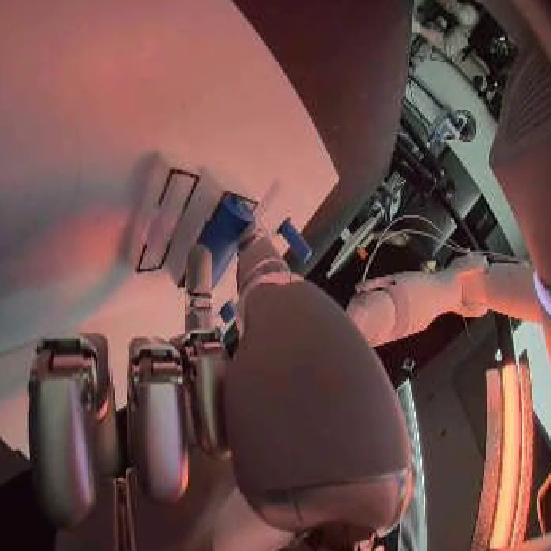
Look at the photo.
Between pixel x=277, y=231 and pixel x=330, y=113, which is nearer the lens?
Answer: Pixel x=330, y=113.
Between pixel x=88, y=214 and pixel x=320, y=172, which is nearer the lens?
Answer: Pixel x=88, y=214.
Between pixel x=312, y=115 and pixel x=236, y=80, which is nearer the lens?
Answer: Pixel x=236, y=80.
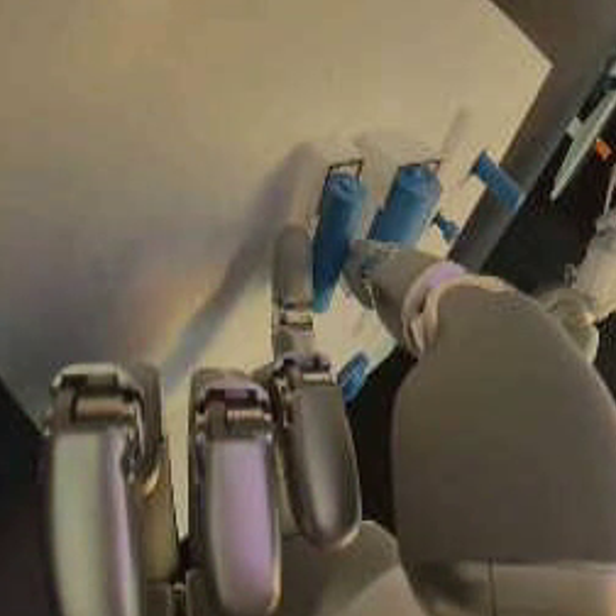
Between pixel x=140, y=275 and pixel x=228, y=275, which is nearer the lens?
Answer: Pixel x=140, y=275.
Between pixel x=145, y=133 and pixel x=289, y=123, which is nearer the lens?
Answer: Pixel x=145, y=133.
